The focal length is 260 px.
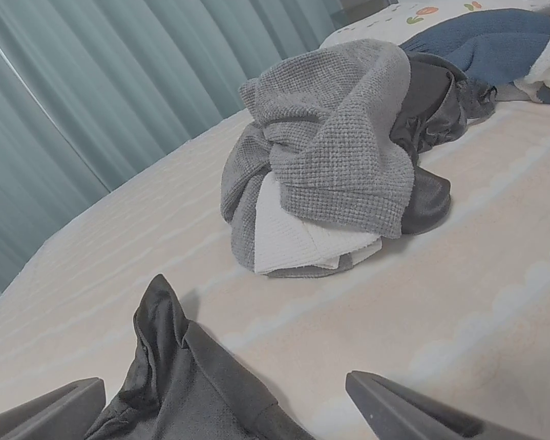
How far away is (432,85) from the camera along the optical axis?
24.6 centimetres

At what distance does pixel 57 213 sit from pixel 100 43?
106.6 cm

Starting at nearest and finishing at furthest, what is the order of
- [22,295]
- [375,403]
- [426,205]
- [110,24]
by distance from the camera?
[375,403] → [426,205] → [22,295] → [110,24]

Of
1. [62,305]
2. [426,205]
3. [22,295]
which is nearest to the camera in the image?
[426,205]

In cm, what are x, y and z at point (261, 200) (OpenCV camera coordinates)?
(-1.1, -1.7, 23.1)

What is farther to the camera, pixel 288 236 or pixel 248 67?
pixel 248 67

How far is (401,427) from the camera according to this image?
5.9 centimetres

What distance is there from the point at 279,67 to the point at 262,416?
0.269 metres

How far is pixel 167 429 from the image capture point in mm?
120

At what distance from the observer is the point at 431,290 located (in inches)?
6.01

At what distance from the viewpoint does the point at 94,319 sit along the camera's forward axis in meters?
0.275

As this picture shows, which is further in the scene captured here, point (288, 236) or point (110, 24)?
point (110, 24)

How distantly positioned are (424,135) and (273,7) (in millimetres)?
1319

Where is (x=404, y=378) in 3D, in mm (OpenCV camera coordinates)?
(70, 78, 119)

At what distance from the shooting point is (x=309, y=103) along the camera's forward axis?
0.207m

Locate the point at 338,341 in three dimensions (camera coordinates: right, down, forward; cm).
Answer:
(4.1, 7.2, 15.1)

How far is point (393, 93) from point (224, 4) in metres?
1.323

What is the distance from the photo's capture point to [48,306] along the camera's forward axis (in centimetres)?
38.3

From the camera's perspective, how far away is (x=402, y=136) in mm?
245

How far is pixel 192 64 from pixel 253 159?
1219 mm

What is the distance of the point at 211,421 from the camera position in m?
0.119

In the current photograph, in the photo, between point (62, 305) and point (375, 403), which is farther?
point (62, 305)

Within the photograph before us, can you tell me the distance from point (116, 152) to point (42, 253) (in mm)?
676
